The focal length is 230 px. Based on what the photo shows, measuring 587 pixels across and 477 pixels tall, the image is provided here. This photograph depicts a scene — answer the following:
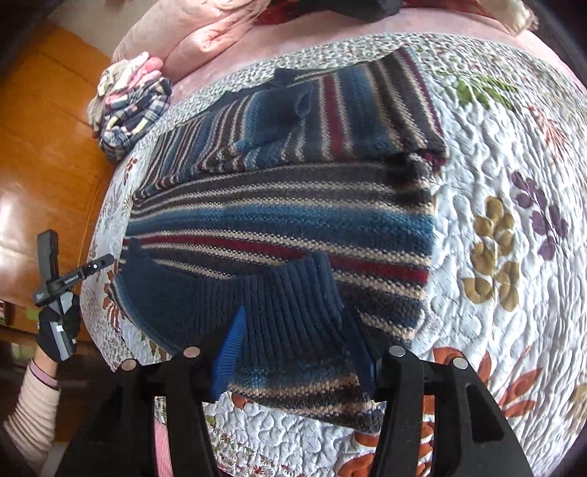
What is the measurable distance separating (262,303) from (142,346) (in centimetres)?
26.9

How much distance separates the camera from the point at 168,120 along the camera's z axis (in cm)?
49.0

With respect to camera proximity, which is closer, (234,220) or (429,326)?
(429,326)

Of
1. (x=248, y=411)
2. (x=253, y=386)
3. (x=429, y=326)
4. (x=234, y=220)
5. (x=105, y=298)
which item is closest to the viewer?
(x=429, y=326)

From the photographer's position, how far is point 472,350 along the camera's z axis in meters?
0.114

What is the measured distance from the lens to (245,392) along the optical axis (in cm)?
16.4

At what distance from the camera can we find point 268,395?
0.507 ft

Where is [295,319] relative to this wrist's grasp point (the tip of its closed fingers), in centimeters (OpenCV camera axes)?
(0.0, 1.7, 3.7)

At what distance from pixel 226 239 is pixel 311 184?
0.108m

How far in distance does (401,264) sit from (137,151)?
2.509ft

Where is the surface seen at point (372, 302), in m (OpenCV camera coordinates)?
(0.056, 0.038, 0.152)

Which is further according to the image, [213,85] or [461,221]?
[213,85]

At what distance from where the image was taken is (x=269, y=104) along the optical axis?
252 millimetres

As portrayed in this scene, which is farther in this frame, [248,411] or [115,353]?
[115,353]

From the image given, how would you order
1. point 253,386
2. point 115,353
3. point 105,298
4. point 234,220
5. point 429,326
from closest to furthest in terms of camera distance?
point 429,326, point 253,386, point 234,220, point 115,353, point 105,298

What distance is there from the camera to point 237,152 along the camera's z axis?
0.254 metres

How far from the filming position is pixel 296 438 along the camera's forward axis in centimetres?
15.4

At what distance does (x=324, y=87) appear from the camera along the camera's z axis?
22.8 cm

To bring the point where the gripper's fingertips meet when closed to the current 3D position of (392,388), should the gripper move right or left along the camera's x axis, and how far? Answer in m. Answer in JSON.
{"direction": "right", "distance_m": 0.033}

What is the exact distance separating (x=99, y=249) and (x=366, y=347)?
0.758 m

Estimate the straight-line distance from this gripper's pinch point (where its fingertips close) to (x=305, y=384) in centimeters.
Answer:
6.5

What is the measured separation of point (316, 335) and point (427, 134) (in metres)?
0.184

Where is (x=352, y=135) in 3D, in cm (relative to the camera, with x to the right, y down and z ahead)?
(5.6, -10.9, 19.1)

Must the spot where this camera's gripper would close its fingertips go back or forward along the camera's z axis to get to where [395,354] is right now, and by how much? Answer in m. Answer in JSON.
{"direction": "back", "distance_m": 0.056}

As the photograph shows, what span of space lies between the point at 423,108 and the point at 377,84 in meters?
0.066

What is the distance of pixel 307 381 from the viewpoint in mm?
145

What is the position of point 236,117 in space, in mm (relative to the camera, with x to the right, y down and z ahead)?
(-84, -191, 278)
